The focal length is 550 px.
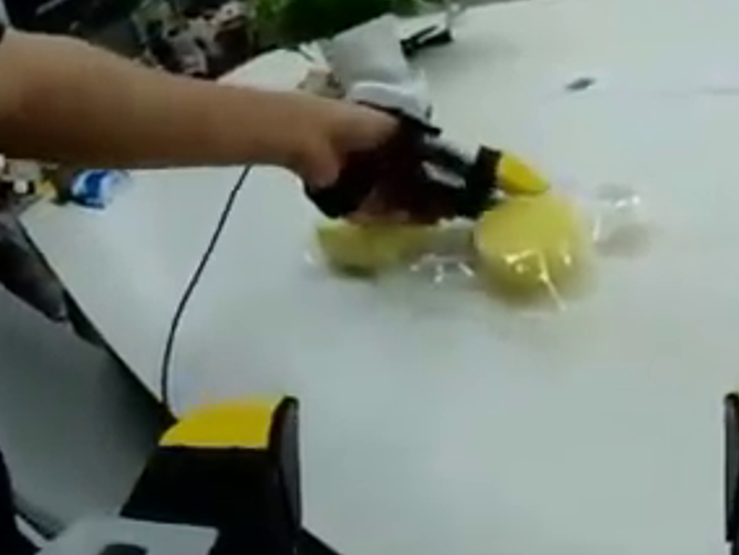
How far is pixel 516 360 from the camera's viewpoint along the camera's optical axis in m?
0.343

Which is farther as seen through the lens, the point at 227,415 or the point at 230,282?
the point at 230,282

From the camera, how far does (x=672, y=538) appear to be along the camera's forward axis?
0.207 meters

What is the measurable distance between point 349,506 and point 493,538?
89 mm

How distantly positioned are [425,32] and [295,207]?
0.629m

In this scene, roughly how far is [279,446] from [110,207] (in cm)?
114.5

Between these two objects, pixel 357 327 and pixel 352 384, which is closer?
pixel 352 384

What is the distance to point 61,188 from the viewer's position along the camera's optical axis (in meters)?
1.388

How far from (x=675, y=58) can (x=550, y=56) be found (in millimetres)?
221

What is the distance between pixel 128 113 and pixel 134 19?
574.4 centimetres

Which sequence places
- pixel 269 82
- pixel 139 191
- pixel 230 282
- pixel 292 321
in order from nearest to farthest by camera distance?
pixel 292 321, pixel 230 282, pixel 139 191, pixel 269 82

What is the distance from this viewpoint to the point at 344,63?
2.975 feet

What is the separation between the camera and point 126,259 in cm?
79.3

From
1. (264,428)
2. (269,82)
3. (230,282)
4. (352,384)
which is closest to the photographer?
(264,428)

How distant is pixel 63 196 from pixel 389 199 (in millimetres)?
1317

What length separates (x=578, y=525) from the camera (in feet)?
0.780

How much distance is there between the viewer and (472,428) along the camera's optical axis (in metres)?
0.316

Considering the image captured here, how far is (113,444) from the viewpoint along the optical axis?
1.364 ft

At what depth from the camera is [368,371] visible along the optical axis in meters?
0.396

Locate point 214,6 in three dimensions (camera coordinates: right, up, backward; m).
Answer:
(-1.765, 2.686, -5.144)

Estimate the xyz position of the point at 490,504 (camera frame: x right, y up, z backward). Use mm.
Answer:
(56, -123, -271)

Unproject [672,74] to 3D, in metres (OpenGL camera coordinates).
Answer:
(0.362, 0.239, -0.556)

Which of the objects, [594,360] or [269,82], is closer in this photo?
[594,360]
